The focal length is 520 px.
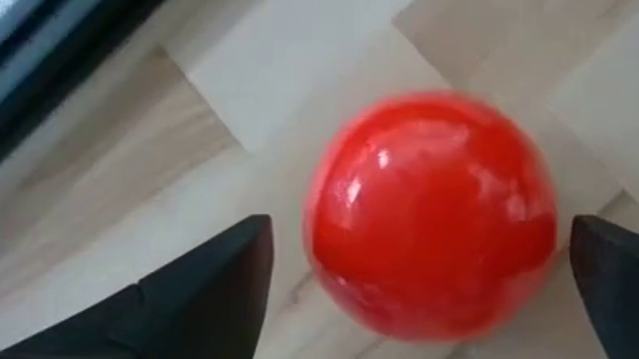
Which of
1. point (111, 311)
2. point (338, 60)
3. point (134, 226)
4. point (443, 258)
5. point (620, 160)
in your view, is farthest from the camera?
point (134, 226)

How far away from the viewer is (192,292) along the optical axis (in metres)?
0.074

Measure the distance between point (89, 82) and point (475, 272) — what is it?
133mm

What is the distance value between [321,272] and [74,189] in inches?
3.80

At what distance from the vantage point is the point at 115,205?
0.169 metres

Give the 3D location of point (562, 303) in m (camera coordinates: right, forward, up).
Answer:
(0.062, 0.128, -0.032)

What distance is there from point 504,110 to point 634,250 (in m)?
0.059

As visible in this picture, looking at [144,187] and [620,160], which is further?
[144,187]

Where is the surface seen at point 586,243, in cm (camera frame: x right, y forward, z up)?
(5.2, 9.6, -1.3)

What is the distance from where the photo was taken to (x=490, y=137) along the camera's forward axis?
104mm

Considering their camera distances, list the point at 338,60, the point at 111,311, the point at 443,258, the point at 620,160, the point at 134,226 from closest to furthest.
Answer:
the point at 111,311 < the point at 443,258 < the point at 620,160 < the point at 338,60 < the point at 134,226

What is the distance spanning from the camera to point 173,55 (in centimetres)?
16.2

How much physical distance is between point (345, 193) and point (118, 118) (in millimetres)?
92

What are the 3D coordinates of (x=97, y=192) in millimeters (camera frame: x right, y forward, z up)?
(-67, 171, -4)

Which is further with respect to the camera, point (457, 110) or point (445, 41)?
point (445, 41)

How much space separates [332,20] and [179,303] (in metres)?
0.100

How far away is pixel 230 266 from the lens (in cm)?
8.4

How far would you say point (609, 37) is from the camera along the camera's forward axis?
124 millimetres

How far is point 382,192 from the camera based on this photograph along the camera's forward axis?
4.12 inches

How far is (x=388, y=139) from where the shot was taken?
0.107 m

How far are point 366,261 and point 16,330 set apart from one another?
131 millimetres

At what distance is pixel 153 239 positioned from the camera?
164 millimetres

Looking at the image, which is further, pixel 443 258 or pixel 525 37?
pixel 525 37
